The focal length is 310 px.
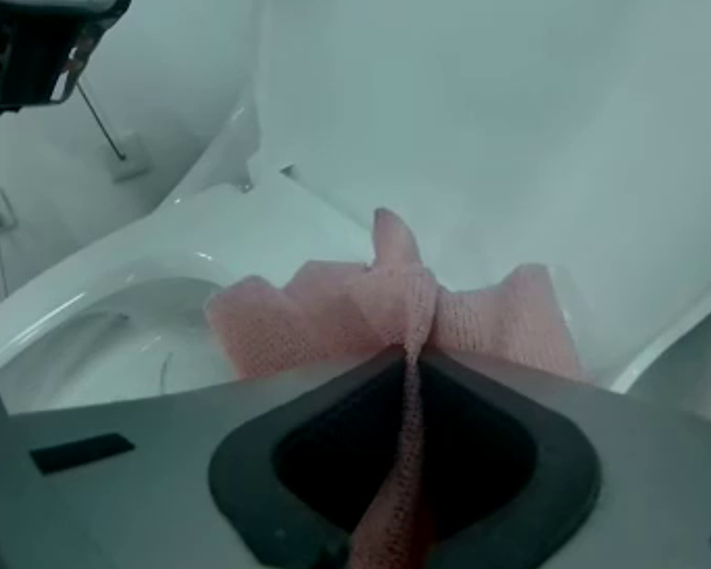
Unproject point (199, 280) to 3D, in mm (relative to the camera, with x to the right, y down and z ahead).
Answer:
(-117, 1, 236)

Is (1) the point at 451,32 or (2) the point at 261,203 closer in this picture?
(1) the point at 451,32

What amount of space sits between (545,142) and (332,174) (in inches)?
6.15

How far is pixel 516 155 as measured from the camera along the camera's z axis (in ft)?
0.348

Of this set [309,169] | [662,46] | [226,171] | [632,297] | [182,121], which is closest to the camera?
[662,46]

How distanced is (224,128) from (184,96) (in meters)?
0.492

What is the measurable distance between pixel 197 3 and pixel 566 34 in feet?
2.682

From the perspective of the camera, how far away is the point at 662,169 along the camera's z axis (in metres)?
0.061

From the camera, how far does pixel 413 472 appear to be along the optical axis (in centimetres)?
11.4

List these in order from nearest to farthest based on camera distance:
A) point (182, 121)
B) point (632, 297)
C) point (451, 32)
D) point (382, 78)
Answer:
point (632, 297)
point (451, 32)
point (382, 78)
point (182, 121)

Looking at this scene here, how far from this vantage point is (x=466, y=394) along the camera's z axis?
0.086 m

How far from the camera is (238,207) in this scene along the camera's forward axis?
257mm

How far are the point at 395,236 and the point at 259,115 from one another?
0.747ft

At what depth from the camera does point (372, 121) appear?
6.71 inches

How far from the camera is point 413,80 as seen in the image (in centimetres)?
13.4

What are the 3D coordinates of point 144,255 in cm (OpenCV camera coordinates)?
(-17.2, -1.5, 24.4)

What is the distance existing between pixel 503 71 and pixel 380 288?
0.326 feet

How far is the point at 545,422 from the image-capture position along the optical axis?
0.217 feet

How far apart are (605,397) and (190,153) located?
33.58 inches

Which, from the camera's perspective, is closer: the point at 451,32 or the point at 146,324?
the point at 451,32

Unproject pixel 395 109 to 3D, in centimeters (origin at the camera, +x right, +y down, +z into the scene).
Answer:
(2.0, -9.4, 15.2)

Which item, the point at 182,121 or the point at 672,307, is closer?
the point at 672,307

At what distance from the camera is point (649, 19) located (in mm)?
45
